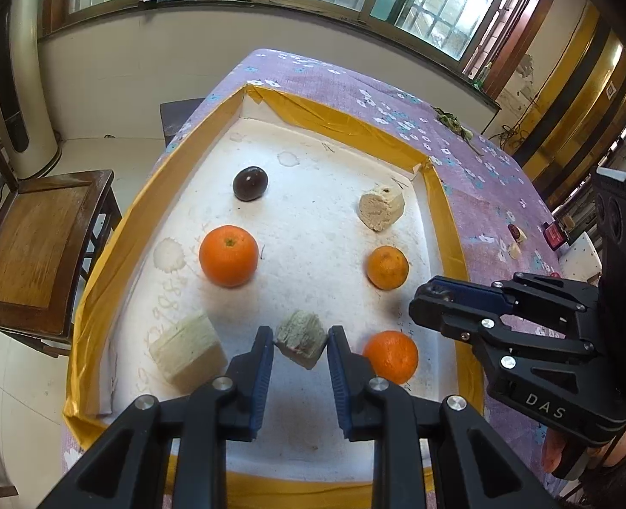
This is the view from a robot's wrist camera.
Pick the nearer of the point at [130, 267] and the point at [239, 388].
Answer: point at [239, 388]
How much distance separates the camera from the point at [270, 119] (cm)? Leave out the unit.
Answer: 25.8
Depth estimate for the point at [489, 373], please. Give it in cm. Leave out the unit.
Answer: 8.5
